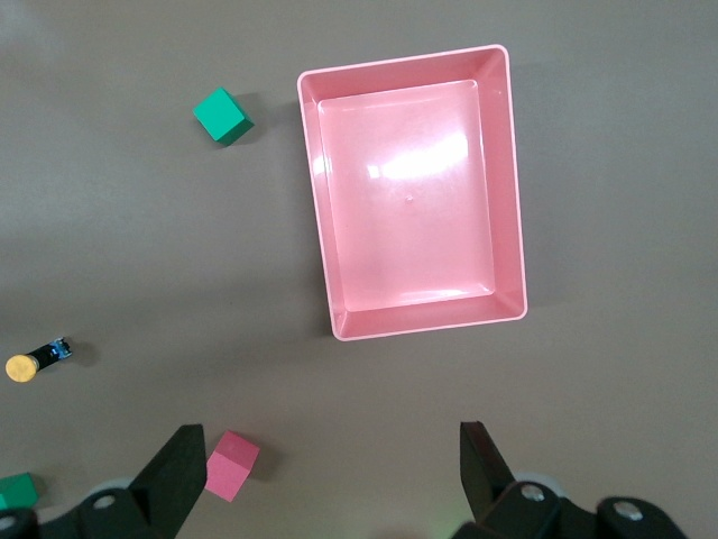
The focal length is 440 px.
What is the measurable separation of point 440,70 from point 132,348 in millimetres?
587

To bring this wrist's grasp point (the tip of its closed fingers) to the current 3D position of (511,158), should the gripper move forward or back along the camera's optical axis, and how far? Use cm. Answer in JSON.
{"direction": "forward", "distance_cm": 35.0}

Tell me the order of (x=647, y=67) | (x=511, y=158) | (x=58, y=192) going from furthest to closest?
(x=58, y=192), (x=647, y=67), (x=511, y=158)

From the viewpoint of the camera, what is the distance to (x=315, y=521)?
0.698 metres

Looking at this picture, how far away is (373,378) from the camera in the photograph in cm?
65.6

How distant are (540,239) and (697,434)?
39.7 centimetres

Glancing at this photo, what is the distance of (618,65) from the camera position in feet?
1.891

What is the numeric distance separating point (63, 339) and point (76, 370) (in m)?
0.051

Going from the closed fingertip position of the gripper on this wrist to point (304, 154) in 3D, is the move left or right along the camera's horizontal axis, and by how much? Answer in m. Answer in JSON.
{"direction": "left", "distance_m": 0.069}

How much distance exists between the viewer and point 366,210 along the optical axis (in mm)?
613

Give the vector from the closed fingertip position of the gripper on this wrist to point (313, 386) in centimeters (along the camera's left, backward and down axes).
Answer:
(6.2, -49.6, 11.6)

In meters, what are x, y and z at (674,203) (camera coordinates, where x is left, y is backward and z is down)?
(-0.441, -0.605, -0.095)

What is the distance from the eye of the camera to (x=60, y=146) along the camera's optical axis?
0.606 meters

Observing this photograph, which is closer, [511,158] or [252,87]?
[511,158]

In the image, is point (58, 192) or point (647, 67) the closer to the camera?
point (647, 67)

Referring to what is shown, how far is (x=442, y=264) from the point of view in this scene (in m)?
0.624

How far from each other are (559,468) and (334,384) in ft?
1.237

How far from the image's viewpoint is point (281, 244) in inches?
24.59

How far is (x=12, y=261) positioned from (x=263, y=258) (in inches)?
14.64

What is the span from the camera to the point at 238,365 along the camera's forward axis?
65.6 centimetres

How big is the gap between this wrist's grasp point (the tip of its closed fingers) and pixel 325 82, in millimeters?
466

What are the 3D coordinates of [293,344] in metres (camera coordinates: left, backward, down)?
(0.102, -0.649, 0.109)

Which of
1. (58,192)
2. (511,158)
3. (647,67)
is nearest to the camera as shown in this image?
(511,158)

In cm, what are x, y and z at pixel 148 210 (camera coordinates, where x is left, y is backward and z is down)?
(30.6, -62.0, -8.7)

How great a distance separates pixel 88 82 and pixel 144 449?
1.805 ft

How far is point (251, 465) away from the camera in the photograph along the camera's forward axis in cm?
63.5

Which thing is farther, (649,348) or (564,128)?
(649,348)
